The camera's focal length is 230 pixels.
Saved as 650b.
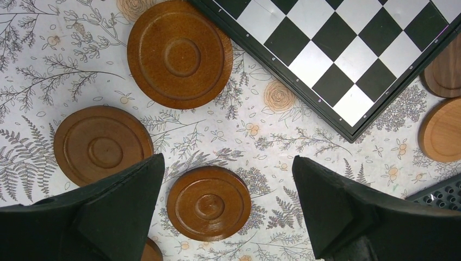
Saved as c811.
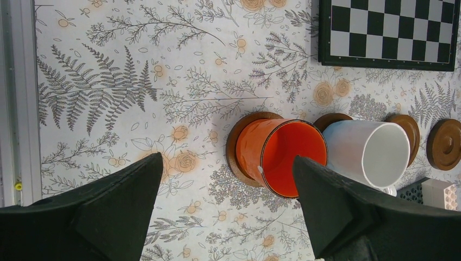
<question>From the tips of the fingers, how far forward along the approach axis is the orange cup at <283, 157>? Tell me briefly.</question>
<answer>About 10.7 centimetres.</answer>
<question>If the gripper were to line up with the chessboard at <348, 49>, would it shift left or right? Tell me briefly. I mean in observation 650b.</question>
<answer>Right.</answer>
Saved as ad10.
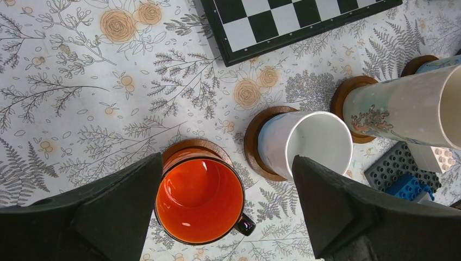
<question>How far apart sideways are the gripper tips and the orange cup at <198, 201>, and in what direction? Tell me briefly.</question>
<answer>About 4.1 centimetres left.</answer>
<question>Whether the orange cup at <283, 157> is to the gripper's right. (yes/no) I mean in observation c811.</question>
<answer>yes</answer>
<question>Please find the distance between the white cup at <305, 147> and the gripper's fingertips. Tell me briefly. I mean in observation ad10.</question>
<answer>22.1 centimetres, roughly.</answer>
